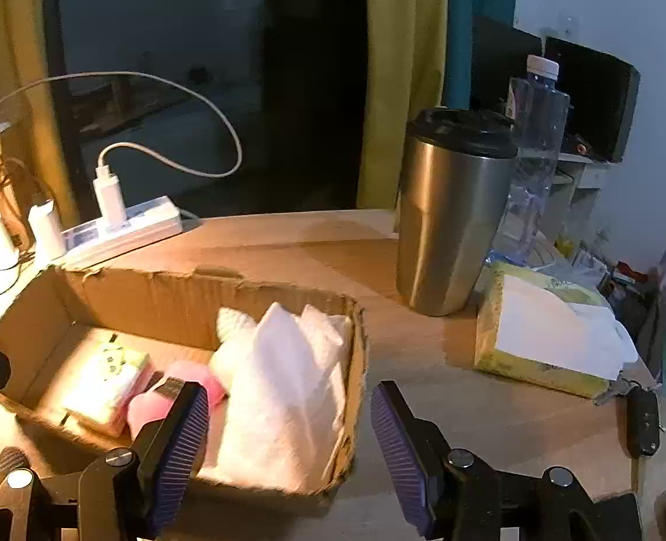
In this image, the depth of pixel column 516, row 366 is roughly 9 in.
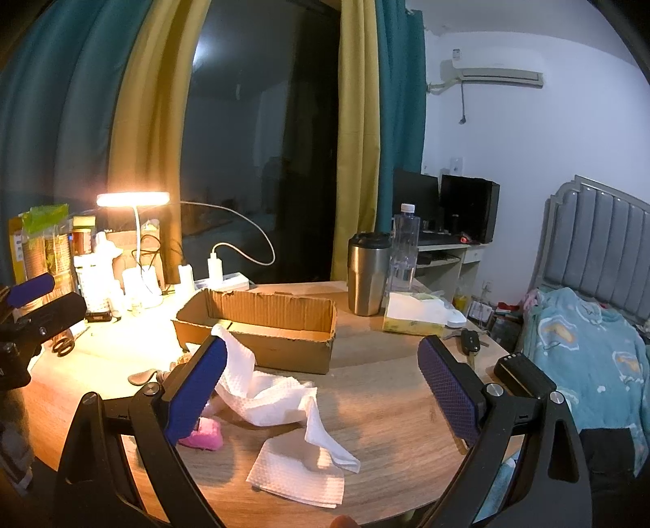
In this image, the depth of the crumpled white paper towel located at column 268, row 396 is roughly 10 in.
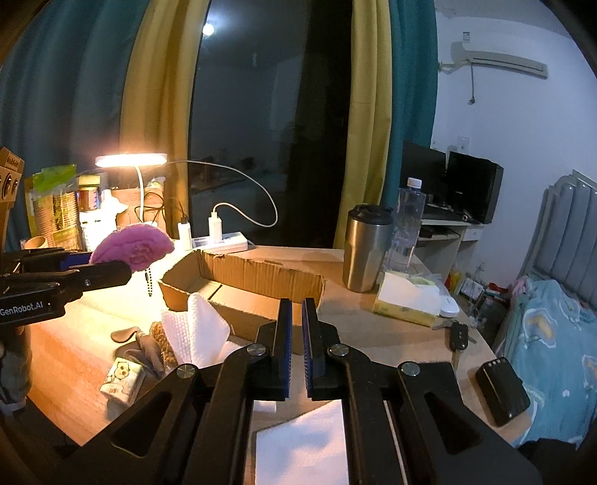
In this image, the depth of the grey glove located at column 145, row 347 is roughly 9 in.
